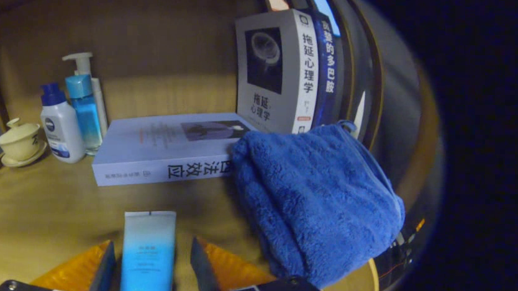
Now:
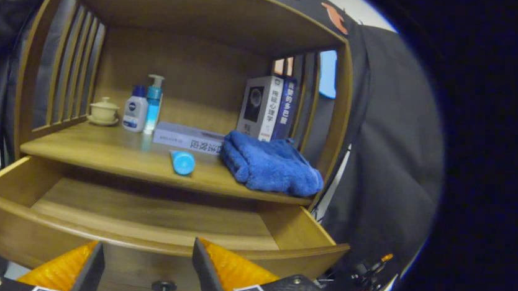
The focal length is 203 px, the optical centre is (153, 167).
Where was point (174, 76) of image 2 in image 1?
[110, 46]
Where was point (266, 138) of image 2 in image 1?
[306, 125]
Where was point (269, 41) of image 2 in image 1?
out of view
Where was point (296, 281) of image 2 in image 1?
on the gripper
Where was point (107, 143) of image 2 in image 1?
[15, 233]
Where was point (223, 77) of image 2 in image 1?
[192, 24]
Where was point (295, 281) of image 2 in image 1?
on the gripper
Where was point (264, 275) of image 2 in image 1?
on the gripper
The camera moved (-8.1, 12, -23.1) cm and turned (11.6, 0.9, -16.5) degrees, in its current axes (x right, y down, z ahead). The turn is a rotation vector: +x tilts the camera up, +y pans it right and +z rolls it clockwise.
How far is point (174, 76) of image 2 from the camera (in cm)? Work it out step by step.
Match in image 1: (110, 46)
Lens distortion: too large to triangulate
Depth ≈ 55.9 cm
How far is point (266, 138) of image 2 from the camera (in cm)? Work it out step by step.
Match in image 1: (306, 125)
Lens distortion: too large to triangulate
Depth ≈ 43.8 cm
